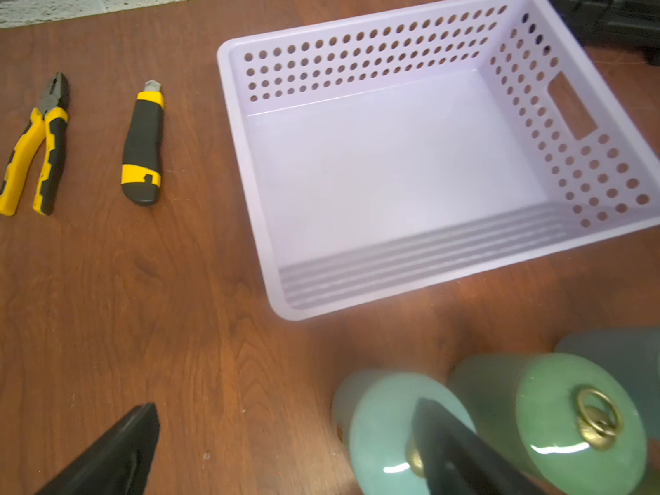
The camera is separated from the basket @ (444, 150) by 32.4 centimetres.
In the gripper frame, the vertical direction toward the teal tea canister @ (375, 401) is down.
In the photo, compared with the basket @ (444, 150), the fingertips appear lower.
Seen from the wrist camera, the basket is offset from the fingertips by 18.2 centimetres right.
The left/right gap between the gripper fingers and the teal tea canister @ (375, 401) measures 5.4 centimetres right.
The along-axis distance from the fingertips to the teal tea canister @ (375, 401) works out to 5.3 centimetres.
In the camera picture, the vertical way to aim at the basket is up.
